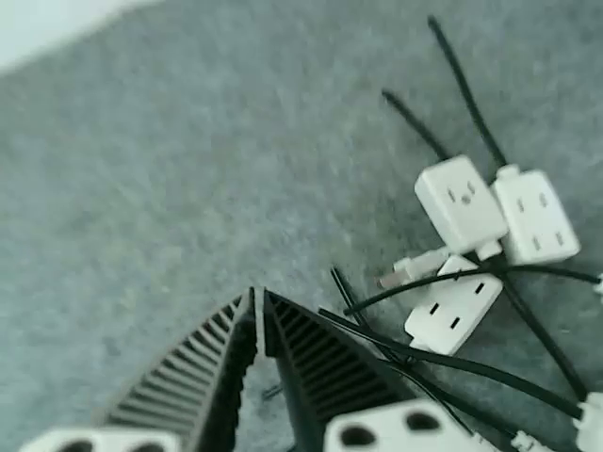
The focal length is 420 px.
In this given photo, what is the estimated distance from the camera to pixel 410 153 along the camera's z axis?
26.5 cm

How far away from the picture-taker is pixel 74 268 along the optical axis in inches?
11.74

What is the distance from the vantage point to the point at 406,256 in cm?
24.7

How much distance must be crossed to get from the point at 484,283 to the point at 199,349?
0.168 m

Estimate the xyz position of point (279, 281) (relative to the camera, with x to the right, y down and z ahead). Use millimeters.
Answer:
(-12, 33, 260)

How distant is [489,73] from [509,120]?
0.036m

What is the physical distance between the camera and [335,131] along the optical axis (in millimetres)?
282

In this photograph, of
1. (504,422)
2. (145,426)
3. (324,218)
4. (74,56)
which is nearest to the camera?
(145,426)

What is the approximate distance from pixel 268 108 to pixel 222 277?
0.123m

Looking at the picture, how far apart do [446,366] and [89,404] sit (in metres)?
0.218

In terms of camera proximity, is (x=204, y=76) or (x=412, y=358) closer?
(x=412, y=358)

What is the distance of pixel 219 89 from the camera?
0.319 m

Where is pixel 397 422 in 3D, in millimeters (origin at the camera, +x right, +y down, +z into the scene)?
(17, 34, 73)

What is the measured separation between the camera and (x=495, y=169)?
0.837 feet

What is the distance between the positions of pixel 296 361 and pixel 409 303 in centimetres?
14.6

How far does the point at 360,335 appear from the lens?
231 mm

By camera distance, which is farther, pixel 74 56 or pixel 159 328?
pixel 74 56

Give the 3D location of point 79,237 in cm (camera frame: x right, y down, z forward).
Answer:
(-15.7, 0.8, 30.5)

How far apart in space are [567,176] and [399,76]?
4.72 inches

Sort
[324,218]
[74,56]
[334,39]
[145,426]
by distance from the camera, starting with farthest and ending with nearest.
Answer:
[74,56]
[334,39]
[324,218]
[145,426]

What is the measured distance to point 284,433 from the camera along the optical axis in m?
0.235

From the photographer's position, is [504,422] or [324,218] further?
[324,218]

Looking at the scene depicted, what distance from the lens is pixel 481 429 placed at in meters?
0.212
